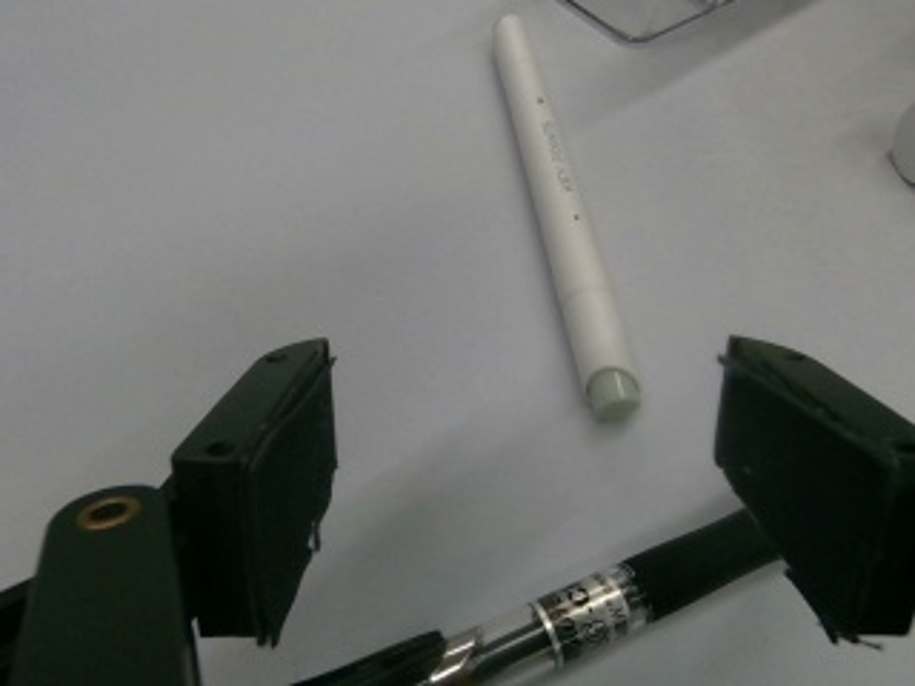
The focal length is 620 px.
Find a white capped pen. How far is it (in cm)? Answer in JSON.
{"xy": [567, 215], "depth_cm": 15.9}
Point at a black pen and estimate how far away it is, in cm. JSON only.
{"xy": [627, 587], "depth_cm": 11.2}
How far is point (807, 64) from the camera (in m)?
0.219
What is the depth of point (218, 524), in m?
0.066
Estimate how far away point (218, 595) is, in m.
0.068
